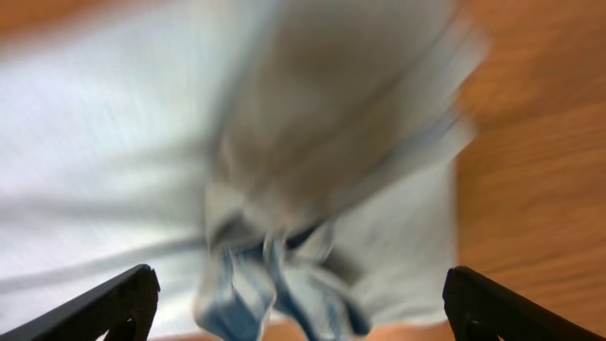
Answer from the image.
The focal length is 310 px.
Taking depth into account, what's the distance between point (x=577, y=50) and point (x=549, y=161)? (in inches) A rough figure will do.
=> It's about 2 in.
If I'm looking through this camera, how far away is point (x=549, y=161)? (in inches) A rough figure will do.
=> The camera is 6 in from point (x=549, y=161).
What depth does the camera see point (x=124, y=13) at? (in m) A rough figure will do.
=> Around 0.13 m.
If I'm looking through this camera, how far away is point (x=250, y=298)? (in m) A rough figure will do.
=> Around 0.18 m.
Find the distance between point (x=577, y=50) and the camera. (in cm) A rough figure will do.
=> That's 13 cm.
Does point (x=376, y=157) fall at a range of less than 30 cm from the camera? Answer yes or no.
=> Yes.
